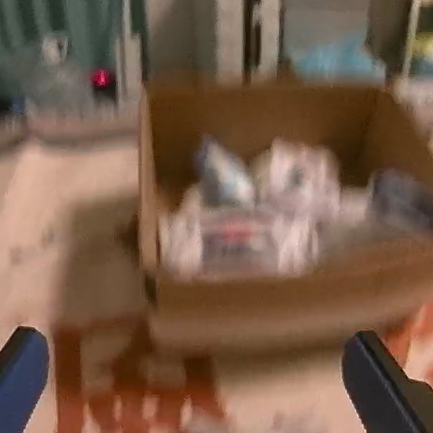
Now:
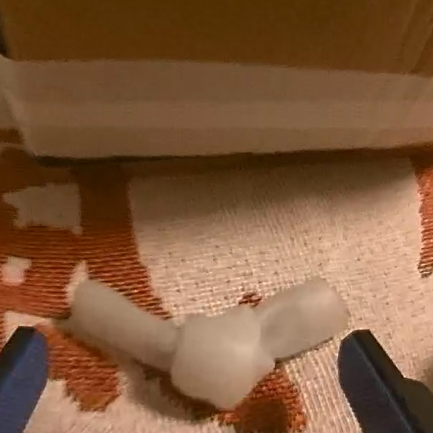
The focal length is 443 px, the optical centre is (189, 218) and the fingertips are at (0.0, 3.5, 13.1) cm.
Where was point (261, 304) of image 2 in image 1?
[285, 423]
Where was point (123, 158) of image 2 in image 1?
[210, 347]
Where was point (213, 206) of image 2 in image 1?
[261, 372]
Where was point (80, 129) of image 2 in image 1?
[189, 340]
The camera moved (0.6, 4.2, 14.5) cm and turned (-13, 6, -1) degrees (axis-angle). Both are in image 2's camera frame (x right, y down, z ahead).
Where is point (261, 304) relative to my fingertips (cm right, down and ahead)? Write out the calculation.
Match in image 1: (285, 423)
Lens distortion: too large to triangulate
Estimated depth ≈ 14.0 cm
Right of the camera = (x − centre x) × depth / focal length = (261 − 189) × 14.0 / 443 = 2.3 cm
Down from the camera = (y − centre y) × depth / focal length = (304 − 218) × 14.0 / 443 = 2.7 cm
Offset = (right, down, depth) − fingertips = (2.3, 2.7, 14.0) − (0.0, 3.5, 13.1) = (2.3, -0.8, 0.9) cm
Between the fingers? maybe
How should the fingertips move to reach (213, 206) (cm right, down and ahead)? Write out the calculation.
Match in image 1: (261, 372)
Lens distortion: too large to triangulate
Estimated depth ≈ 17.5 cm
Right of the camera = (x − centre x) × depth / focal length = (213 − 189) × 17.5 / 443 = 0.9 cm
Down from the camera = (y − centre y) × depth / focal length = (206 − 218) × 17.5 / 443 = -0.5 cm
Offset = (right, down, depth) − fingertips = (0.9, -0.5, 17.5) − (0.0, 3.5, 13.1) = (0.9, -4.0, 4.4) cm
Between the fingers? no
